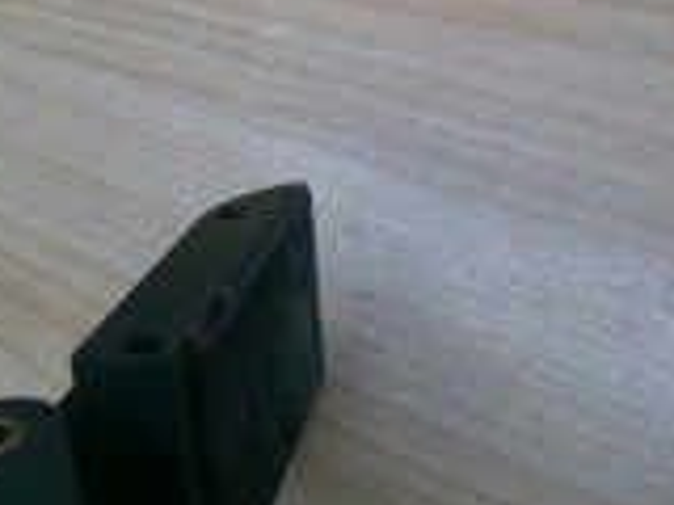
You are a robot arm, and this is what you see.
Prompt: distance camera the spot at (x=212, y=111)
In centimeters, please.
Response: 12.8 centimeters.

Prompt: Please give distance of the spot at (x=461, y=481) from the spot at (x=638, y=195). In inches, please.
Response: 1.6 inches.

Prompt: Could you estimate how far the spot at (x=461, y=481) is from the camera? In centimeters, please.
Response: 10.0 centimeters.

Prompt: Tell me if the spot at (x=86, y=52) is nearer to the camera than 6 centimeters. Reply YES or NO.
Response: NO.

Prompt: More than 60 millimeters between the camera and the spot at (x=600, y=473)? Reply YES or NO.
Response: YES.

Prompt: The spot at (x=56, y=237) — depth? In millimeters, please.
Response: 124 millimeters.

